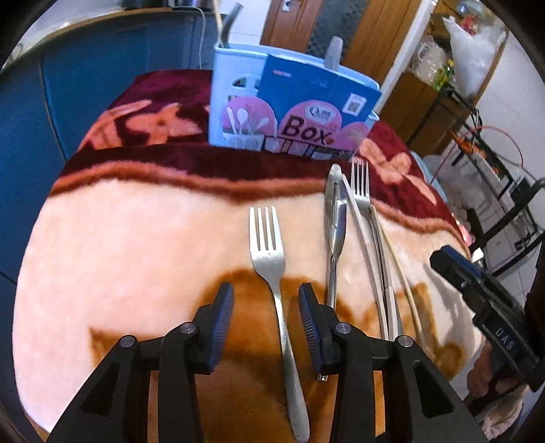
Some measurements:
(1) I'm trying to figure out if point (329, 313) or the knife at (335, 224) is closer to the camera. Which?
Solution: point (329, 313)
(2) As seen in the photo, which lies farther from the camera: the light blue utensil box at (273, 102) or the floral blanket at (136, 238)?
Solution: the light blue utensil box
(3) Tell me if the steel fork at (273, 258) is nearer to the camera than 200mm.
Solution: yep
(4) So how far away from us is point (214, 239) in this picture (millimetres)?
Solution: 148mm
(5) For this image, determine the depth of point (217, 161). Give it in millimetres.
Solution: 191mm
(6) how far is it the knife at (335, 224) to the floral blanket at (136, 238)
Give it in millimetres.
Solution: 161mm
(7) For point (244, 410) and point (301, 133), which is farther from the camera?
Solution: point (301, 133)
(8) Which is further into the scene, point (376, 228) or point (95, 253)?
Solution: point (376, 228)
